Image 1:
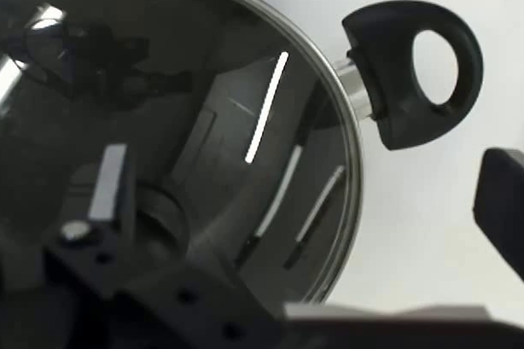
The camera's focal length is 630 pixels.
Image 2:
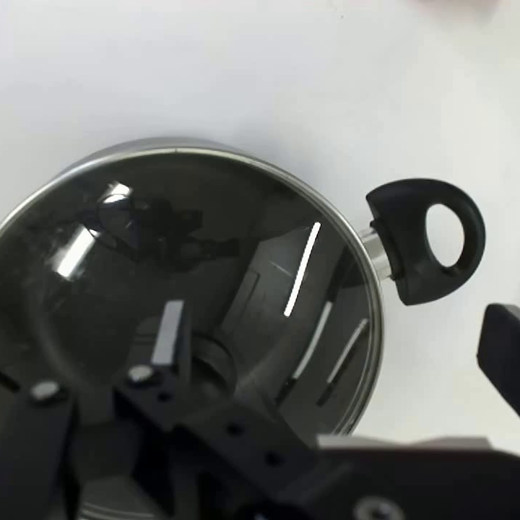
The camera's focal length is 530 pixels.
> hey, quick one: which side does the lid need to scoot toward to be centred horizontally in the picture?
right
